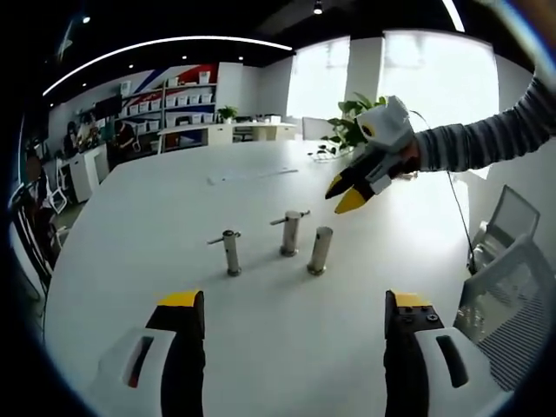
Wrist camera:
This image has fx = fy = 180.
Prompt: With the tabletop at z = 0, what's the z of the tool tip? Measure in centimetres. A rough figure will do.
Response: 8

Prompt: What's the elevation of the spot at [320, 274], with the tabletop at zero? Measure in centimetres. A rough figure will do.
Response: 0

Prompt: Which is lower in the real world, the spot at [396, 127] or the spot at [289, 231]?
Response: spot at [289, 231]

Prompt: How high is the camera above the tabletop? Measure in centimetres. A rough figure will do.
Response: 18

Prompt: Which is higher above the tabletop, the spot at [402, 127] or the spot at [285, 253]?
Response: spot at [402, 127]

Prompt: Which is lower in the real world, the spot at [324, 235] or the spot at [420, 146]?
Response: spot at [324, 235]

